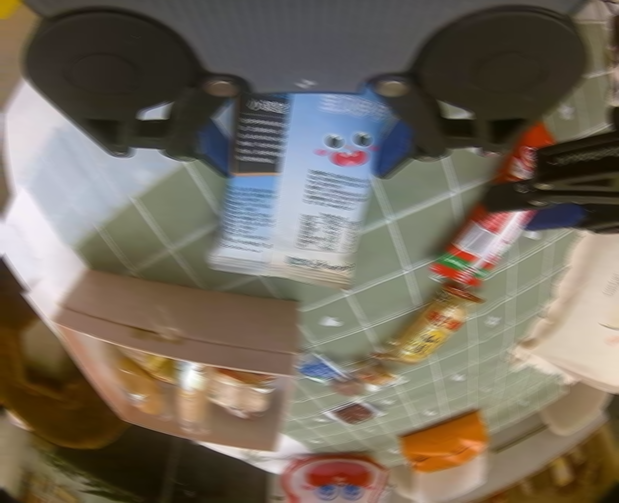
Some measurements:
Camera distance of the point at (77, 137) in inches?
About 5.9 inches

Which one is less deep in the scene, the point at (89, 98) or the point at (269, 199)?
The point at (89, 98)

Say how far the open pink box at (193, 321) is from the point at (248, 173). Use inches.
About 4.7 inches

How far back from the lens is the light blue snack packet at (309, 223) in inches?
About 5.5 inches

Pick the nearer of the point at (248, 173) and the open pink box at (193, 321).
The point at (248, 173)

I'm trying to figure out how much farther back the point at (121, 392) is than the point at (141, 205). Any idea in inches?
About 3.0 inches

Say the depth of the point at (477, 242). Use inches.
About 7.1 inches

